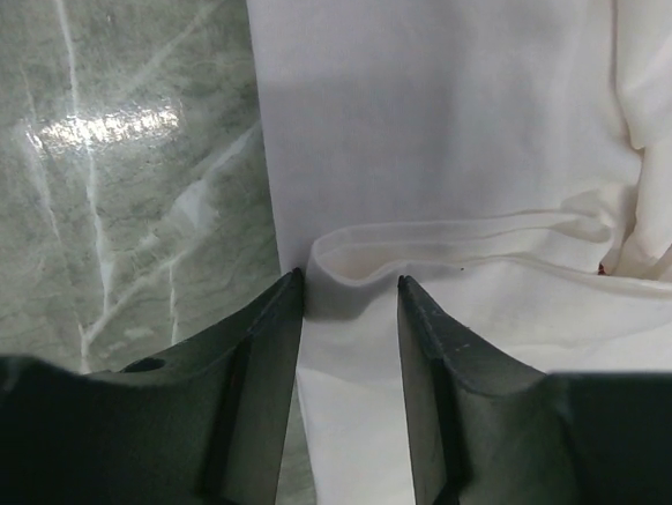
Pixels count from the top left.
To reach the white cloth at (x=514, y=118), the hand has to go right.
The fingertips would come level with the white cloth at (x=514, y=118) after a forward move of 0.03 m.
